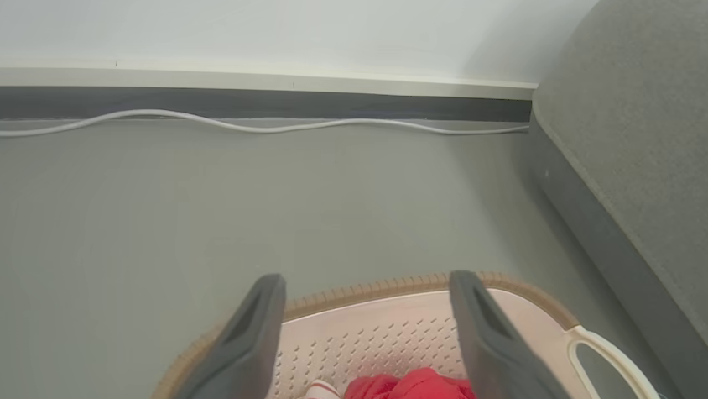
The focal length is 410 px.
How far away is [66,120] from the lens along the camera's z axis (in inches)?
21.33

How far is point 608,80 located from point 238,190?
447 millimetres

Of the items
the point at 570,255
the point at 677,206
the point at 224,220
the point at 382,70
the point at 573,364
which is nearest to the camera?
the point at 573,364

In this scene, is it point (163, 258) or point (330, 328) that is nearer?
point (330, 328)

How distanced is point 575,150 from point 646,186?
10.5cm

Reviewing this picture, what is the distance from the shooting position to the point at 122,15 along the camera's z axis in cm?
48.8

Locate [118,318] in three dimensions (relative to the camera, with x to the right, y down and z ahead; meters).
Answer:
(-0.223, 0.113, 0.385)

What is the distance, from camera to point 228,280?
43.4 centimetres

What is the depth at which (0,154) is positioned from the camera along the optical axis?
0.487 m

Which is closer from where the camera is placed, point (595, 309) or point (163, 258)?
point (163, 258)

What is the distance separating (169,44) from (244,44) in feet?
0.287

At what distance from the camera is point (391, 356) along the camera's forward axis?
0.352 m

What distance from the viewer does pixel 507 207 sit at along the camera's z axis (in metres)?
0.602

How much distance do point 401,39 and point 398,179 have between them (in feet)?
0.632

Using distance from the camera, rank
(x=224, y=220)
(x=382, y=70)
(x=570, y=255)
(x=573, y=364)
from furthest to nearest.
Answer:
(x=382, y=70) → (x=570, y=255) → (x=224, y=220) → (x=573, y=364)

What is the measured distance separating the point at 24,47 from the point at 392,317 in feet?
1.667

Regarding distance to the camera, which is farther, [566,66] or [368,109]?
[368,109]

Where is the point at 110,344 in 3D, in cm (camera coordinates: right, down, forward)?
(-22.3, 13.2, 36.8)

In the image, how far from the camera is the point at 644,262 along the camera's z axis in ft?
1.351

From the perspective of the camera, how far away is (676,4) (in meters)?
0.394

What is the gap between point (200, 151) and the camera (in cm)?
55.1

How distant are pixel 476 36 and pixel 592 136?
0.242m

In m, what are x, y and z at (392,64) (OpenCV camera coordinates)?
(0.058, -0.196, 0.626)
